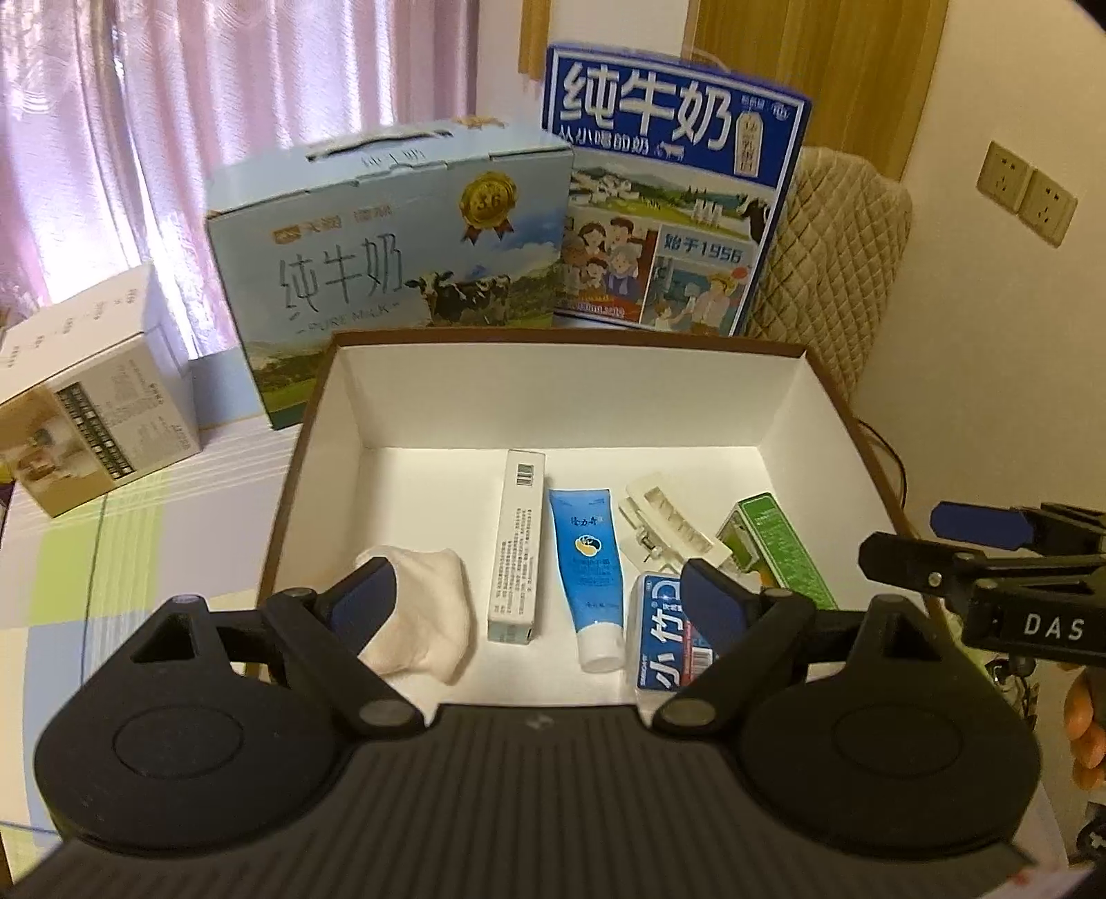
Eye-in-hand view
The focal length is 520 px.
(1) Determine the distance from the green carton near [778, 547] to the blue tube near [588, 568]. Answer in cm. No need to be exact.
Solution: Looks like 13 cm.
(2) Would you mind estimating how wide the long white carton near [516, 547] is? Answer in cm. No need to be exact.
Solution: It measures about 3 cm.
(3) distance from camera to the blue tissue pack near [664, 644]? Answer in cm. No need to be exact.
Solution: 28 cm.
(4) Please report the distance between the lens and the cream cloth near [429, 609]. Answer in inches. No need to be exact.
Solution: Approximately 11 in.
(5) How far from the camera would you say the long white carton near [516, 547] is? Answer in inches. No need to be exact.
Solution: Looks like 12 in.
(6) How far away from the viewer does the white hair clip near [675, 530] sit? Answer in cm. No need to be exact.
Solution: Maybe 34 cm.
